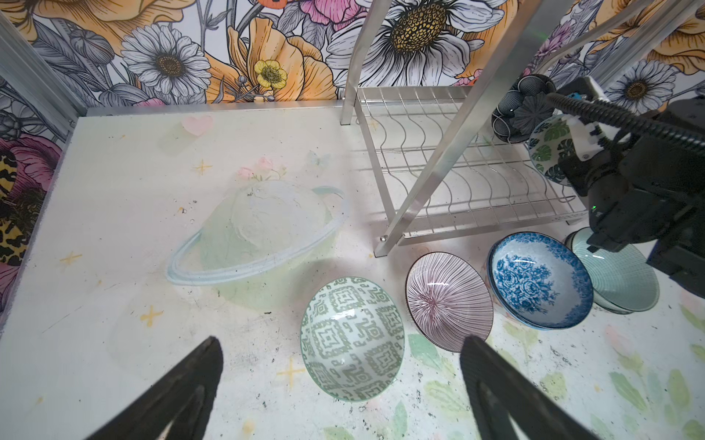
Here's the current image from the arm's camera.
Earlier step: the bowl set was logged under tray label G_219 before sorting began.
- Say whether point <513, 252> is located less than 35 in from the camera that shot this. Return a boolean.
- true
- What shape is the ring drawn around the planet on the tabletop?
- The ring is a long, tilted oval.
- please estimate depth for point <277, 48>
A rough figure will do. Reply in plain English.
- Estimated at 17 in.
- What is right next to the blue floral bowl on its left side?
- a bowl with thin radiating stripes
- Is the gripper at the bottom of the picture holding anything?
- no, nothing
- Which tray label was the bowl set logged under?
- G_219
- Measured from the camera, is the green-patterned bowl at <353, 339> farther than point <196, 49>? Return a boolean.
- false
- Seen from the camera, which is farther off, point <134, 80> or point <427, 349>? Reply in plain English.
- That's point <134, 80>.
